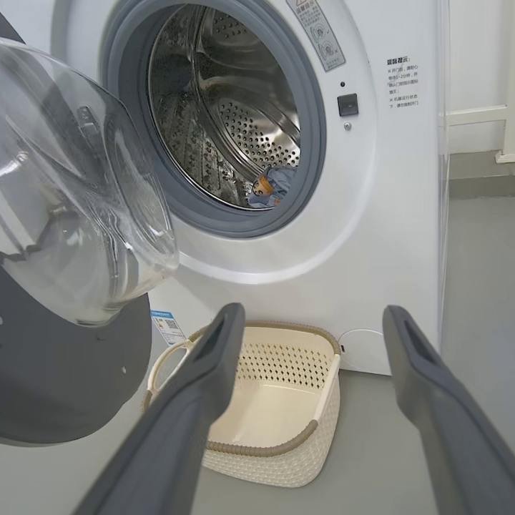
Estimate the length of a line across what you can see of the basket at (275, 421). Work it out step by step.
True size ~ 22.3 cm
Edges: (255, 482), (307, 326)
Size in pixels = sqrt((307 - 255)**2 + (482 - 326)**2) = 164 px
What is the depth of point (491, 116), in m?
1.004
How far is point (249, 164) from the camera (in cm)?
69.7
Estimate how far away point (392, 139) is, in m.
0.365
